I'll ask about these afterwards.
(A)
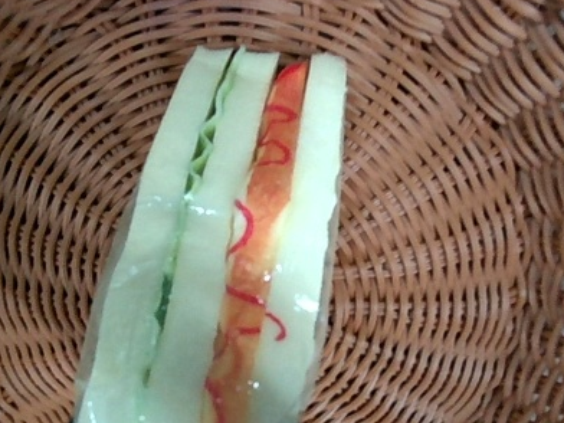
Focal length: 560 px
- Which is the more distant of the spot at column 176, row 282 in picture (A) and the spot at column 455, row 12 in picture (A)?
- Farther: the spot at column 455, row 12 in picture (A)
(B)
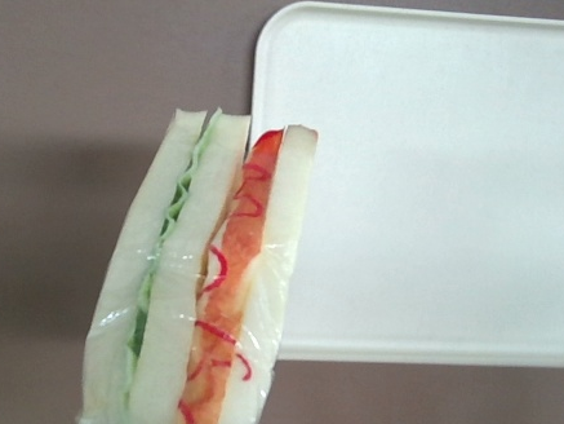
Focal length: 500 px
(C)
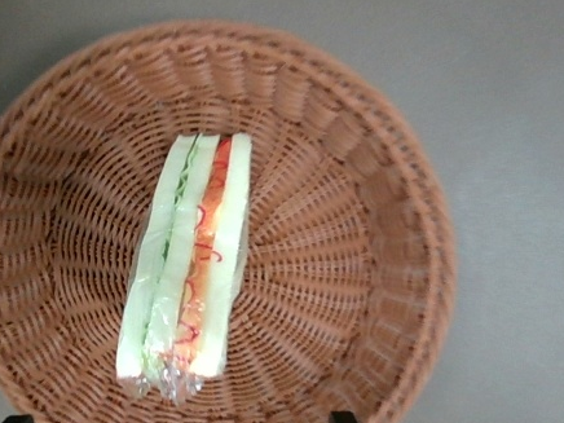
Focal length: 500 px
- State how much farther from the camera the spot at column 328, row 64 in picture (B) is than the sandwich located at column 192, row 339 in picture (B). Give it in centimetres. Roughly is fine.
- 26 centimeters more distance.
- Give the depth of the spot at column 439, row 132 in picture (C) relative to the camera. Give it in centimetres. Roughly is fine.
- Roughly 34 centimeters.
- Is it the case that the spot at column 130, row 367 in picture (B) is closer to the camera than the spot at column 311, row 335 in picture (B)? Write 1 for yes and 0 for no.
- 1
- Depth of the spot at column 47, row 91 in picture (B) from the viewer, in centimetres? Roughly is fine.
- Roughly 35 centimeters.
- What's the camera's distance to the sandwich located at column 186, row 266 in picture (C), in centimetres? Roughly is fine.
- Estimated at 24 centimeters.
